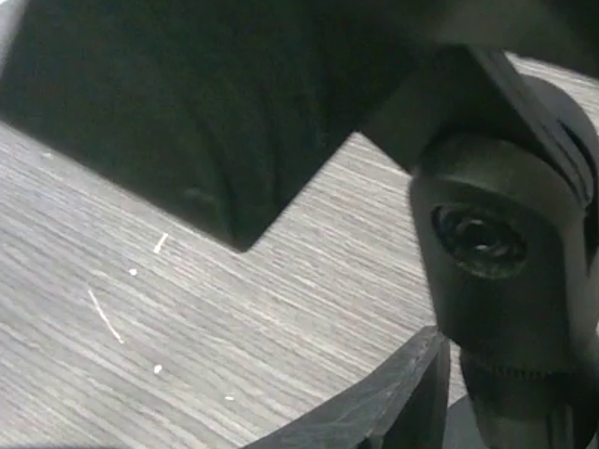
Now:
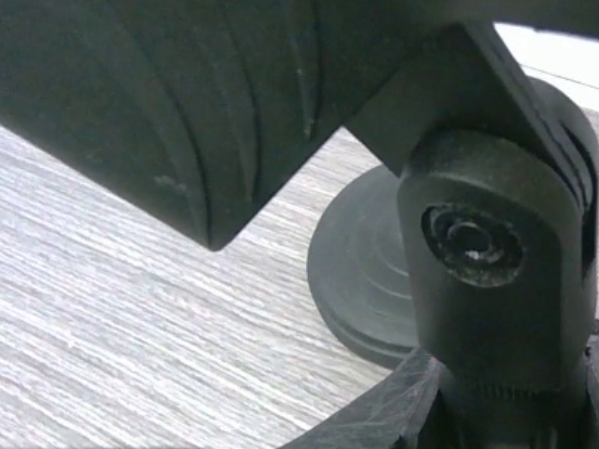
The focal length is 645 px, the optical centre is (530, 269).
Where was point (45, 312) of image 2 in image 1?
hidden
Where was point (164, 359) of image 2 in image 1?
hidden
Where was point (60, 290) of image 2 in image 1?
hidden
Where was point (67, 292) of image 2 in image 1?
hidden
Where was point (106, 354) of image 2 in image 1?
hidden
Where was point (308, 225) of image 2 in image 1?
hidden
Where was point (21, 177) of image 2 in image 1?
out of view
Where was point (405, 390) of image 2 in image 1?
on the gripper
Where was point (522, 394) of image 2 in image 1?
on the gripper
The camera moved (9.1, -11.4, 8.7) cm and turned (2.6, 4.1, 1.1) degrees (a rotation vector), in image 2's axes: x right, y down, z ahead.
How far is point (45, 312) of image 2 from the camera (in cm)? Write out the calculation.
Match in image 1: hidden, so can't triangulate
Estimated depth ≈ 27.1 cm
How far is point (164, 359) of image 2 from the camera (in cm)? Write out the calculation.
Match in image 1: hidden, so can't triangulate
Estimated depth ≈ 25.9 cm
